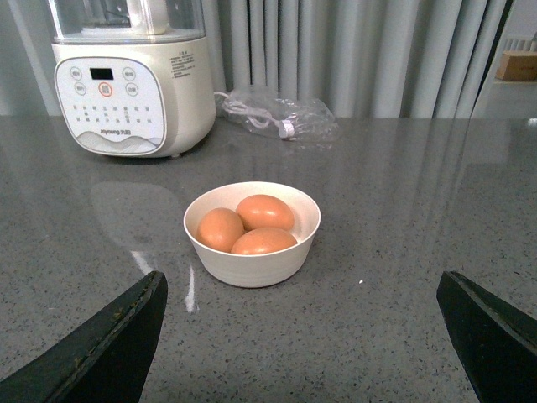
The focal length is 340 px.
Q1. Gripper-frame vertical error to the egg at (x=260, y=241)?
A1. 8.7 centimetres down.

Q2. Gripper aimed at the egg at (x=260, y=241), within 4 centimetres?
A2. No.

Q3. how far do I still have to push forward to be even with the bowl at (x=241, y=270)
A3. Roughly 12.2 centimetres.

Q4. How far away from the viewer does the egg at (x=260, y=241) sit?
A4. Roughly 26.5 centimetres.

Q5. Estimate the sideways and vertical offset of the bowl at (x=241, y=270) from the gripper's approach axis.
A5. 3.0 centimetres left; 10.3 centimetres down.

